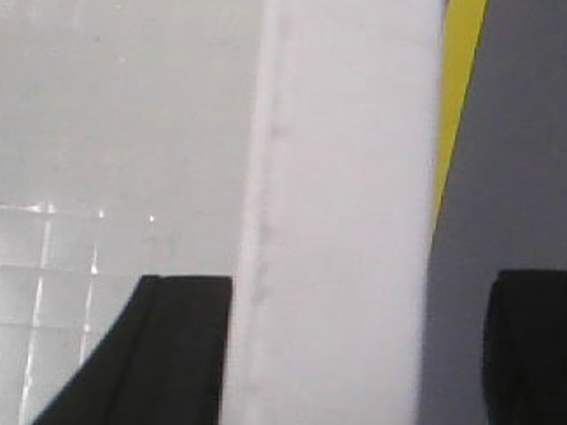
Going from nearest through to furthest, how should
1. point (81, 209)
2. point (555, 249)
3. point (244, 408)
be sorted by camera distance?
point (244, 408) < point (81, 209) < point (555, 249)

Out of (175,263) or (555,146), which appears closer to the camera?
(175,263)

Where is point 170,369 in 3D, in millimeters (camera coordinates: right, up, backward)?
(-12, -16, -96)

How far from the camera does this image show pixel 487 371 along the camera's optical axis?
0.115 meters

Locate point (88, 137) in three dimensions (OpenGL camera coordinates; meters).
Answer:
(-0.068, 0.027, -0.310)

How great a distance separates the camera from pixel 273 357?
0.092m

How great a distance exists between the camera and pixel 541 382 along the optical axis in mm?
93

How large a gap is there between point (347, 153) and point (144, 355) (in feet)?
0.104

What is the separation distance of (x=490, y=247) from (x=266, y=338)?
107.1cm

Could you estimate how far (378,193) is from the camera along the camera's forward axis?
100mm

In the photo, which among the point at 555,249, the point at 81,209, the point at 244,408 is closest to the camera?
the point at 244,408

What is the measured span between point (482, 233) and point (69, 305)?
34.85 inches

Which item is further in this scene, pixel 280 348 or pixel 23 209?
pixel 23 209

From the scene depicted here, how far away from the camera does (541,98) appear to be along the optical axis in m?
1.134

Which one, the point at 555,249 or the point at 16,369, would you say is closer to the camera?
the point at 16,369

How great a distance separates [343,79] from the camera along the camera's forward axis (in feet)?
0.341

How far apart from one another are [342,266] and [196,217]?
0.217 m

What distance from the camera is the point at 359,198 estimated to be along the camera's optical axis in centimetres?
9.9

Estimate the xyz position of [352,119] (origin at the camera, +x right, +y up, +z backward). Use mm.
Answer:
(8, 11, -103)

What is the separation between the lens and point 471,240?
1132mm

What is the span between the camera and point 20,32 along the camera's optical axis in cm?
31.4

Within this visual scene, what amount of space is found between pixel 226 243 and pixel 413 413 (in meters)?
0.228

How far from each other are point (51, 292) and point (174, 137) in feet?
0.217
